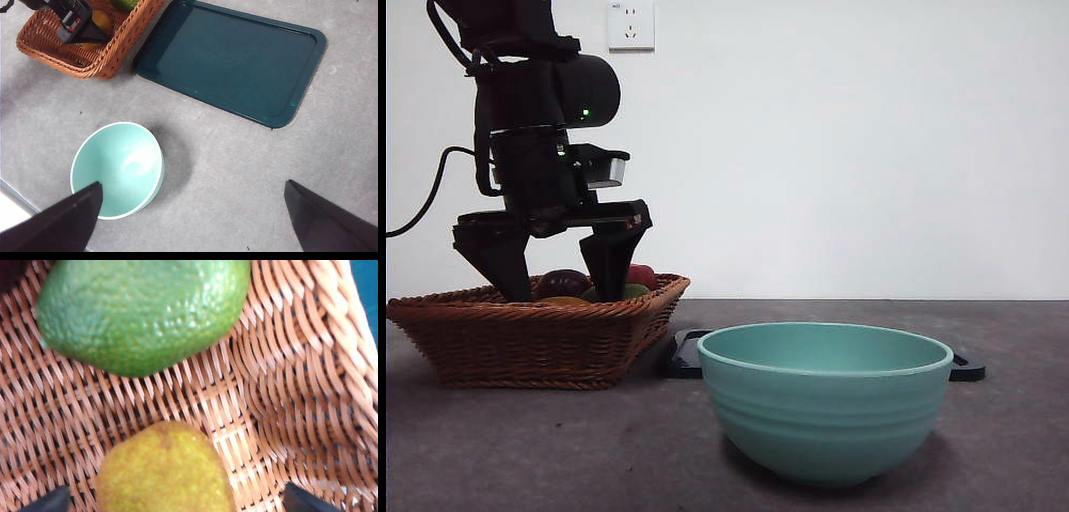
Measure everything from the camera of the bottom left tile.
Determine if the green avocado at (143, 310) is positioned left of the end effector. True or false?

True.

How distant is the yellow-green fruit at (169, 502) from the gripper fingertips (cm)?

1.1 cm.

